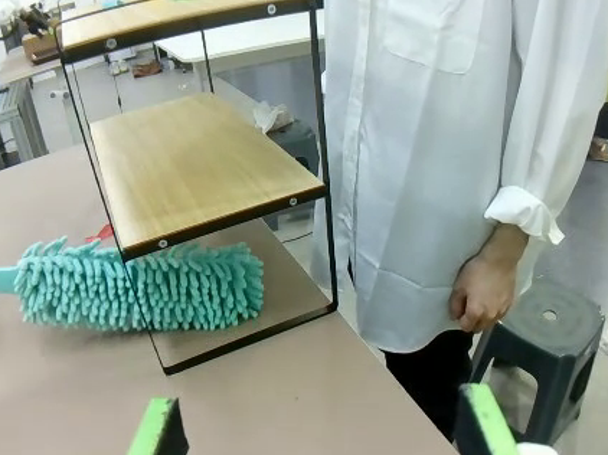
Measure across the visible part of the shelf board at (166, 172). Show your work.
Physical span ≈ 19.9 cm
Endpoints: (104, 193), (270, 139)
Span in the image = √((270 - 104)² + (193 - 139)²) = 175 px
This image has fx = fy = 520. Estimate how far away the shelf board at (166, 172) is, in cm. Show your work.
Distance = focal length × physical span / span in the image = 520 × 19.9 / 175 = 59.1 cm
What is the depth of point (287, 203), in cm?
48.6
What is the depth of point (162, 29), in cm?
35.9
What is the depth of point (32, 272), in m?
0.53
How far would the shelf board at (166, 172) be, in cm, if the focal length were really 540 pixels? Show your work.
Distance = focal length × physical span / span in the image = 540 × 19.9 / 175 = 61.4 cm
